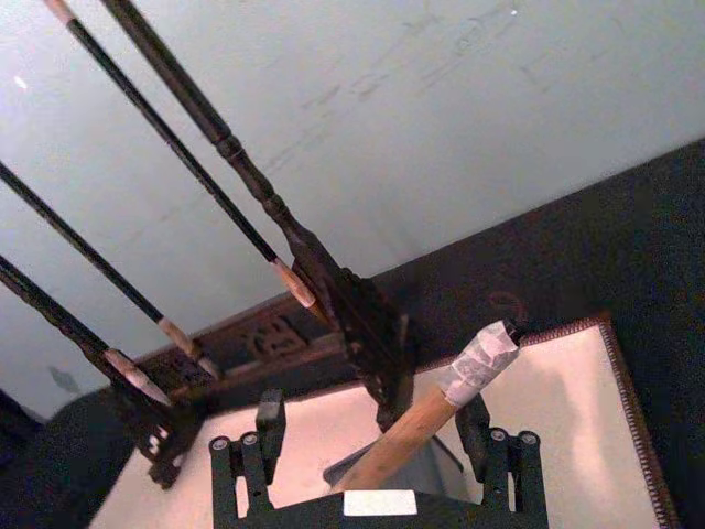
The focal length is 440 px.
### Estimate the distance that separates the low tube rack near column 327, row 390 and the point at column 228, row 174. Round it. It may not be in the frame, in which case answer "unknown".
unknown

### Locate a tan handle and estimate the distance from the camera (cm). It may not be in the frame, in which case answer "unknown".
column 413, row 434, 18 cm

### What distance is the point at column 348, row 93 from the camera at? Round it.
It's about 37 cm away.

